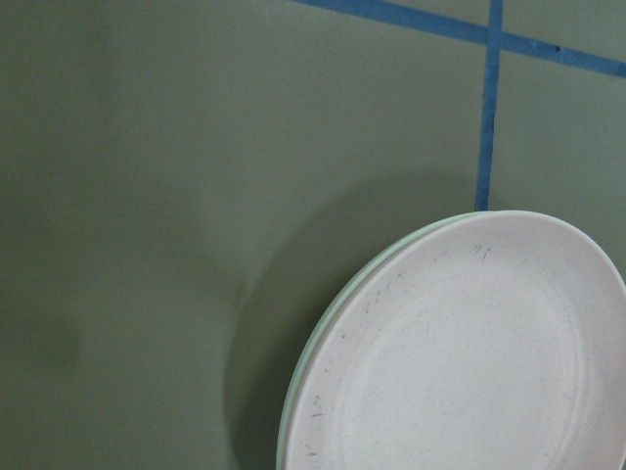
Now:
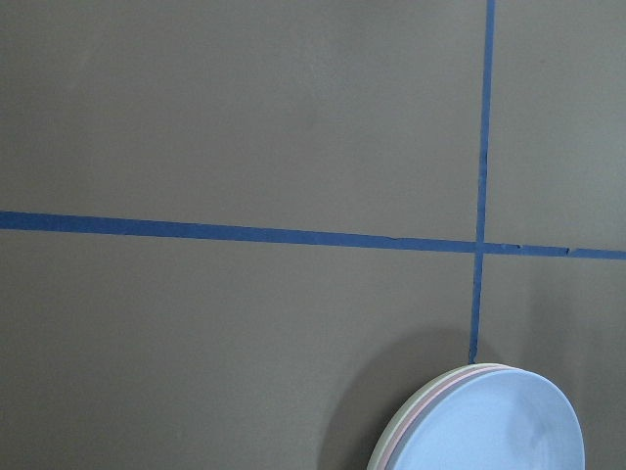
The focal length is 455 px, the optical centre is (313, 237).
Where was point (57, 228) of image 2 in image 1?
out of view
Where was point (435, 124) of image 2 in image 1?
out of view
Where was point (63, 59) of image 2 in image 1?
out of view
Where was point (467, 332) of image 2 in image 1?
[469, 170]
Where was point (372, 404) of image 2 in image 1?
[304, 271]
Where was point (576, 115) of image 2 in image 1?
out of view
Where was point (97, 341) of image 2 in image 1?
out of view
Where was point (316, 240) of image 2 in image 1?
out of view
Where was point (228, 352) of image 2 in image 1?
[8, 148]
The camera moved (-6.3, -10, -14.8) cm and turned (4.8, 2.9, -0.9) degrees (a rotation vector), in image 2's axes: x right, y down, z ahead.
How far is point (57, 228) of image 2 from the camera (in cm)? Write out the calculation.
Same point in image 1: out of view, so can't triangulate
Depth by eye ≈ 26.5 cm
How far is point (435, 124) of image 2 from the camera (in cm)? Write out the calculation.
Same point in image 1: out of view, so can't triangulate
Depth by eye ≈ 38.6 cm
